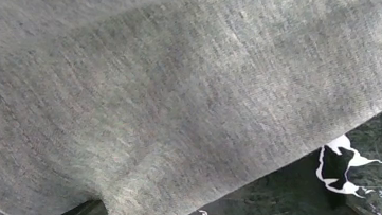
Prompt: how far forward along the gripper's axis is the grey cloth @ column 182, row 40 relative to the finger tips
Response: 19 mm along the approach axis.

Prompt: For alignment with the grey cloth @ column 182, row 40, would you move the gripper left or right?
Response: Left for the grey cloth @ column 182, row 40.

